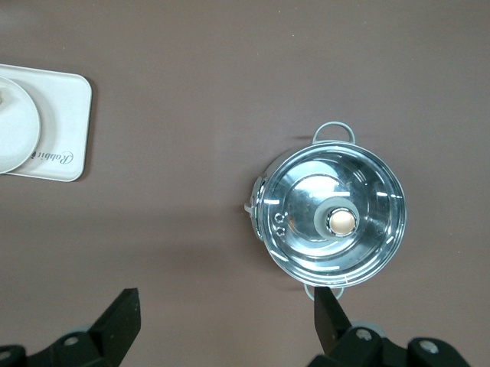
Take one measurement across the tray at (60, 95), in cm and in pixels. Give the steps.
Real span ≈ 22.1 cm
Edges: (34, 177), (47, 71)
Span in the image = sqrt((47 - 34)^2 + (177 - 71)^2) = 107 px
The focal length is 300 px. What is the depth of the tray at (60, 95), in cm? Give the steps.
Depth = focal length * real span / span in the image = 300 * 22.1 / 107 = 62.0 cm
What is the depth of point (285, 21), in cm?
59.9
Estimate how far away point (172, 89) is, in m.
0.608
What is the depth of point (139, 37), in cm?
60.3
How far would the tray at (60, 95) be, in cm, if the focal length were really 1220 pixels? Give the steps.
Depth = focal length * real span / span in the image = 1220 * 22.1 / 107 = 252.0 cm
